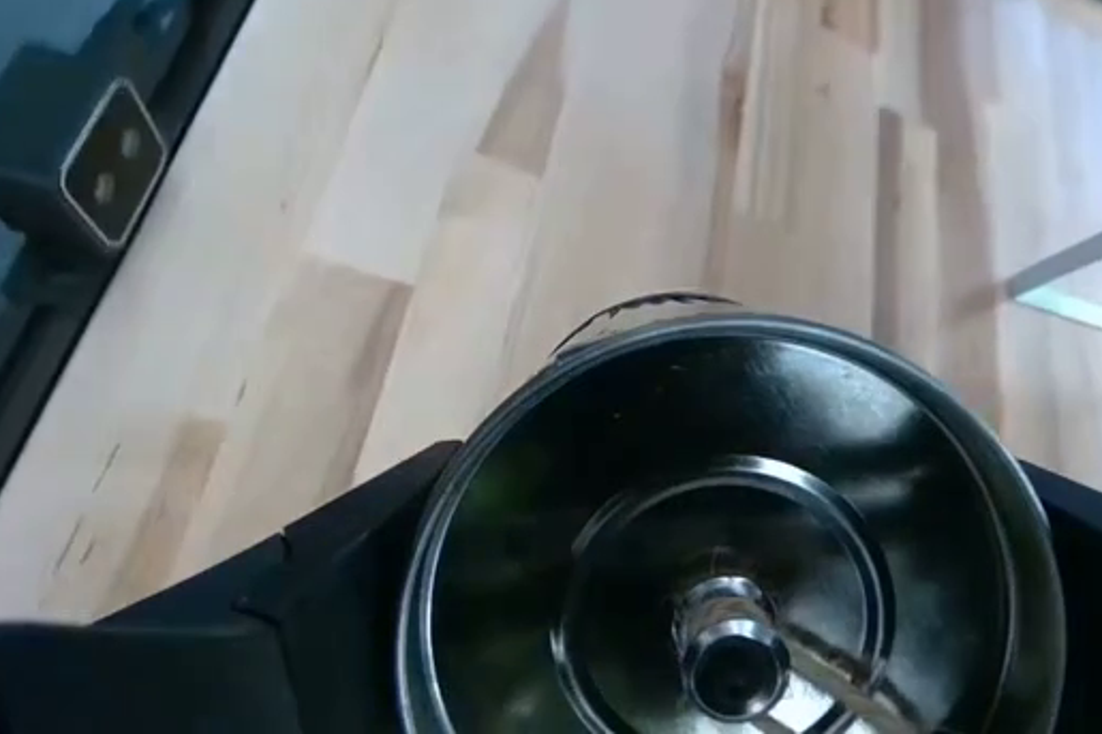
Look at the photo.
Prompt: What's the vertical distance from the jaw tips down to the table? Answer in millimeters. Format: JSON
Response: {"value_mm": 173}

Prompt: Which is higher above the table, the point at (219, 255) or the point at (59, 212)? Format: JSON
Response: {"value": "point at (59, 212)"}

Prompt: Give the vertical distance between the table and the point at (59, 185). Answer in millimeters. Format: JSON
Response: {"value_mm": 52}

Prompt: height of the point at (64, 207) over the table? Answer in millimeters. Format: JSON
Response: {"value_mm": 44}

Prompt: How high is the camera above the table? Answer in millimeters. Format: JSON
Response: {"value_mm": 270}

